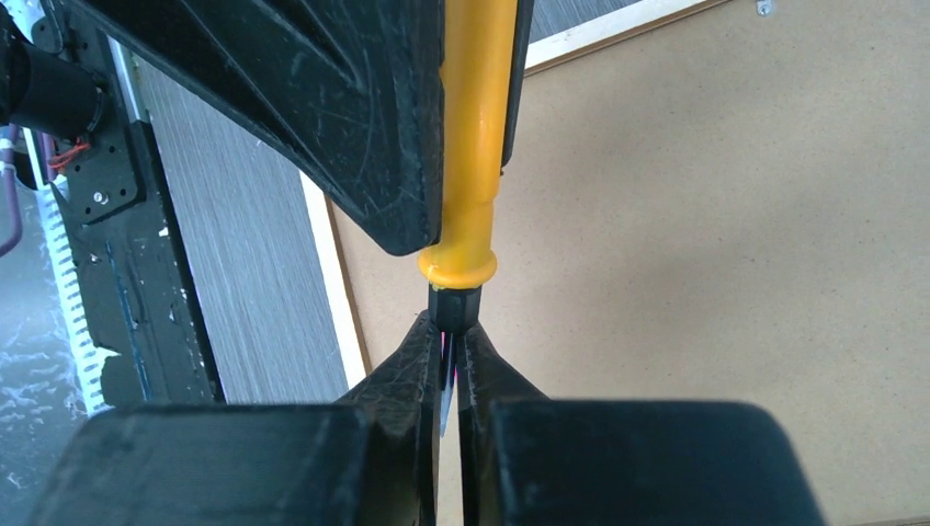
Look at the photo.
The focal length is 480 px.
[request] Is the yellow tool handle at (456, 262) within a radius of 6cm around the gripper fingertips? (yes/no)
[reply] yes
